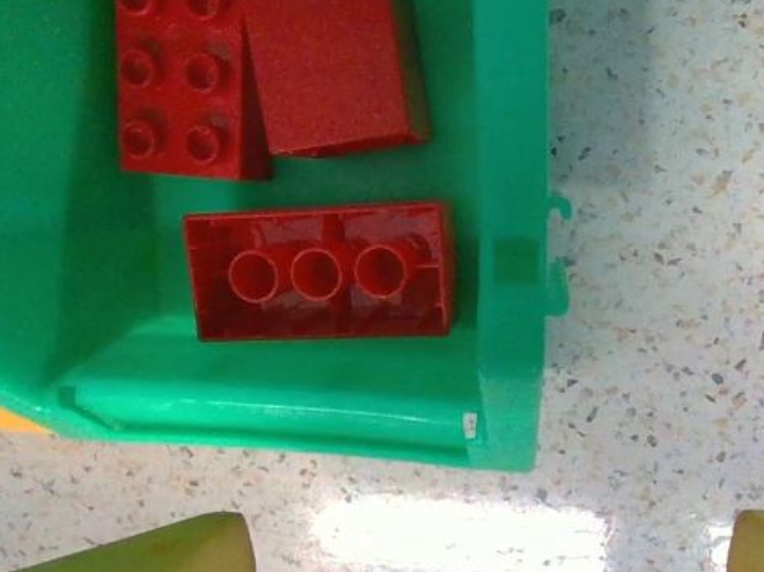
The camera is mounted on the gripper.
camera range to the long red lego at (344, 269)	15.2 centimeters
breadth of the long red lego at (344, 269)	3.1 centimeters
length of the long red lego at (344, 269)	6.4 centimeters
